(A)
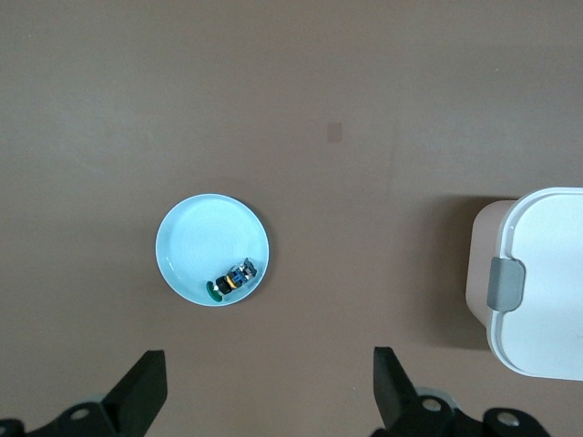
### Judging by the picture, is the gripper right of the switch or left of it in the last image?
right

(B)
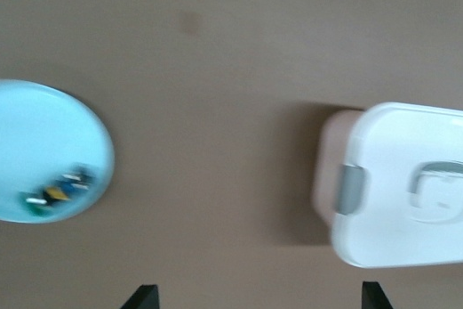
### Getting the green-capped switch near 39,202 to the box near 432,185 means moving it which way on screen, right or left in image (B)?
right

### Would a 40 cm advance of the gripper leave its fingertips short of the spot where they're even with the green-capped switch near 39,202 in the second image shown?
Nope

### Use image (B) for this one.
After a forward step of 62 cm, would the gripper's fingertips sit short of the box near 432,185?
Nope

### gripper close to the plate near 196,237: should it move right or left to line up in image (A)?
left

